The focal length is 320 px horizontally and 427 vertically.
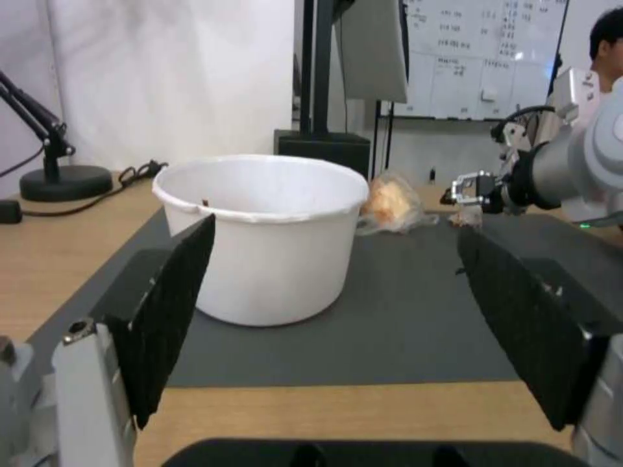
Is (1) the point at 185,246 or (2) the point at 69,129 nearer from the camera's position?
(1) the point at 185,246

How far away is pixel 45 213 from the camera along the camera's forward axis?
1.616ft

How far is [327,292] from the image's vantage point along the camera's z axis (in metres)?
0.314

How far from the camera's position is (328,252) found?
29.0 cm

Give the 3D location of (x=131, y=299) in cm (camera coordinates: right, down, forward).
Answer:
(-4.7, 1.3, 8.2)

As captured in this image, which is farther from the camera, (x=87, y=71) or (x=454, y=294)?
(x=87, y=71)

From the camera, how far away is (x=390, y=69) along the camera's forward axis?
1782 millimetres

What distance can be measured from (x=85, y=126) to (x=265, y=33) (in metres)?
0.466

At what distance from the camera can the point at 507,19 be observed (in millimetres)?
2799

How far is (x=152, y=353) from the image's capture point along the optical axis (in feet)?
0.284

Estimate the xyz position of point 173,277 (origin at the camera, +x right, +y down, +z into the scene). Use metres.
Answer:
(-0.042, 0.010, 0.096)

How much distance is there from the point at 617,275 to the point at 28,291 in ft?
2.393

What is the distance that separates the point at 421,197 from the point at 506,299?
66.0 cm

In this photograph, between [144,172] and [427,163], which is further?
[427,163]

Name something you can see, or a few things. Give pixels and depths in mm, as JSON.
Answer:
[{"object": "bowl", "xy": [260, 234], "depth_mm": 254}]

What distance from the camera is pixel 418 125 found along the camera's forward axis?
125.53 inches

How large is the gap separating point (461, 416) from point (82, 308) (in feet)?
1.131

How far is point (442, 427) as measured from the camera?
0.733 feet
